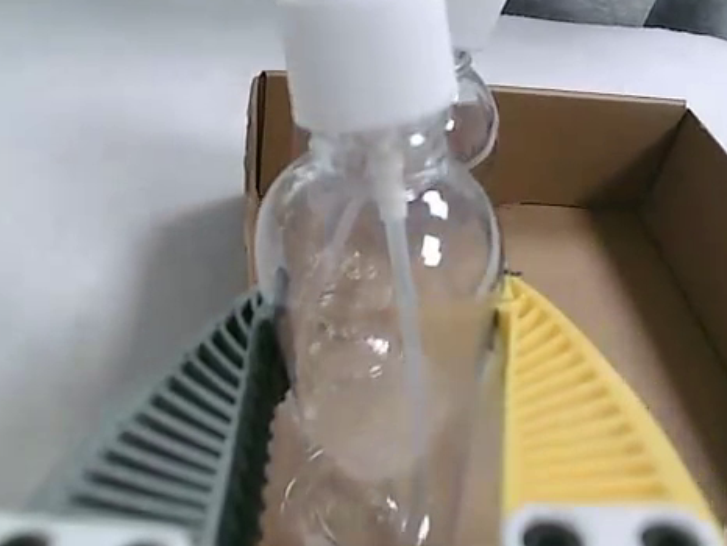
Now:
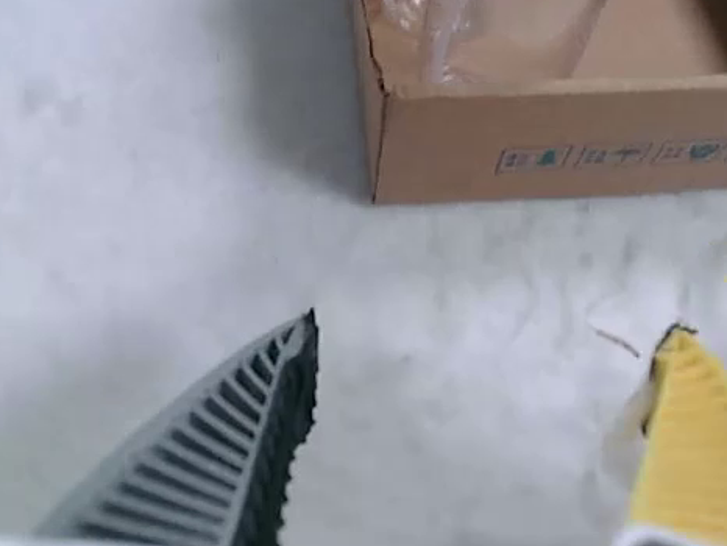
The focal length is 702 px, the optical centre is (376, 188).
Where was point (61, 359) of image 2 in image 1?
out of view
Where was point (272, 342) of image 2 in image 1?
on the gripper
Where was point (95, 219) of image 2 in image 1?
out of view
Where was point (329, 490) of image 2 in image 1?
out of view
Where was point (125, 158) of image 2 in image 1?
out of view
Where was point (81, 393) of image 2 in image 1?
out of view
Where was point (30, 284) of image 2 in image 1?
out of view
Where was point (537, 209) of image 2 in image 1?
out of view
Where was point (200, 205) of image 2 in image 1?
out of view
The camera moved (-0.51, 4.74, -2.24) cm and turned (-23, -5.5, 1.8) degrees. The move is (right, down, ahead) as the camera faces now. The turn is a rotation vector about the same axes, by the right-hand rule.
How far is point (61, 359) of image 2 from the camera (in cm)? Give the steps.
In image 1: out of view, so can't triangulate
Estimated depth ≈ 17.2 cm
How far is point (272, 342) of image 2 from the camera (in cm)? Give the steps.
In image 1: it moves with the camera, so can't triangulate
Estimated depth ≈ 11.4 cm
